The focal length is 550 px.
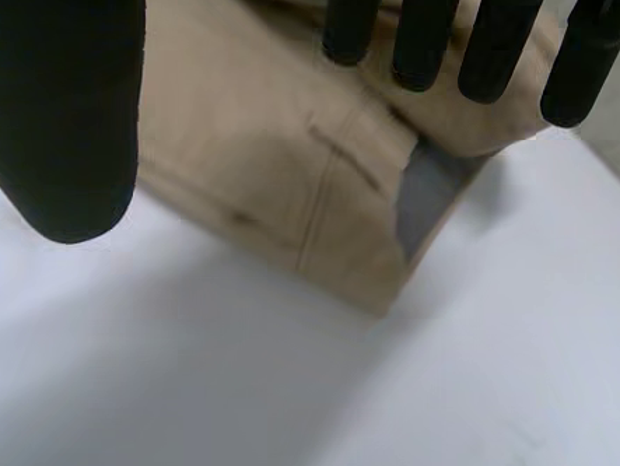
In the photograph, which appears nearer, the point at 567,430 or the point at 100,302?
the point at 100,302

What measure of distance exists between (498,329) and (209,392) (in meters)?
0.143

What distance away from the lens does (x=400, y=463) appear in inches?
7.81

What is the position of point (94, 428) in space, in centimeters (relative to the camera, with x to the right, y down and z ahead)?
(-6.2, 5.6, 16.6)

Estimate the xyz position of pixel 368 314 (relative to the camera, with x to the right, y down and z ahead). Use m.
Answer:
(0.024, 0.033, 0.225)

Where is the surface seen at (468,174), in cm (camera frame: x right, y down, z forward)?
(9.8, -3.7, 33.5)

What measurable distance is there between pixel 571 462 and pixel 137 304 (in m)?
0.191

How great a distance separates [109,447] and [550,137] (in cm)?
42.9

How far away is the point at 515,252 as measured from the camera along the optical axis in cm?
30.8

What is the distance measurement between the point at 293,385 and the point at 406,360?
52 millimetres

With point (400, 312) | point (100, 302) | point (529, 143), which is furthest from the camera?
point (529, 143)

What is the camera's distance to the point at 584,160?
0.481 meters

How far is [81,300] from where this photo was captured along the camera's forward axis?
18.0 cm

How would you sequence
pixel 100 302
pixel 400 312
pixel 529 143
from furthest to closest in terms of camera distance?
pixel 529 143 > pixel 400 312 > pixel 100 302

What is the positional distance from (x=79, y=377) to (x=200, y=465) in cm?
4.5

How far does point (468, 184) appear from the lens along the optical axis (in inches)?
12.91

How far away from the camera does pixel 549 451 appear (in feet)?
0.758

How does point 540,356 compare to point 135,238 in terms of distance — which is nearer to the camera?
point 135,238

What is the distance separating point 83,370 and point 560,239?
0.292m

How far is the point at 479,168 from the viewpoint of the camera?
347 millimetres

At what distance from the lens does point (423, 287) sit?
0.814ft

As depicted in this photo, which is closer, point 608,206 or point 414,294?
point 414,294

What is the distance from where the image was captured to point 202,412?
0.179 m
